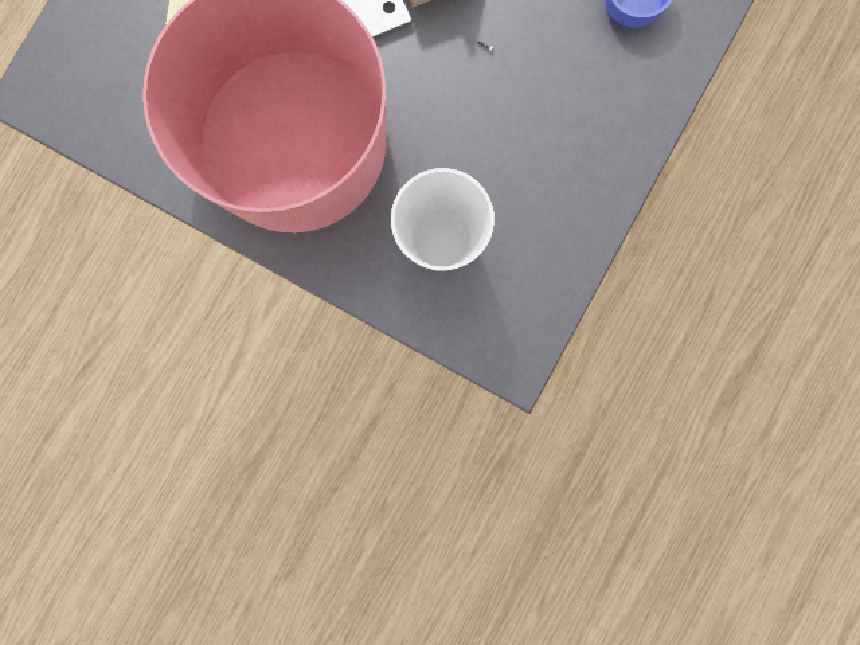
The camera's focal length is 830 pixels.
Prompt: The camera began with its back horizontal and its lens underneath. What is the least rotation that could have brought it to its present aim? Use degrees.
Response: 4 deg

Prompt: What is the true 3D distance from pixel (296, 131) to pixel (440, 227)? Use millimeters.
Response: 174 mm

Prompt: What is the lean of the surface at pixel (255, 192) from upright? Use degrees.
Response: 90 deg

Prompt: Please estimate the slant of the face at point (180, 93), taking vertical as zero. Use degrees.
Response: 3 deg

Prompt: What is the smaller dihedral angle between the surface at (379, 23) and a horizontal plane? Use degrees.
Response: 1 deg

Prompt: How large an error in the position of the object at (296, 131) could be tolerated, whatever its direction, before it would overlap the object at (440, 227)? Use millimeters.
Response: 35 mm

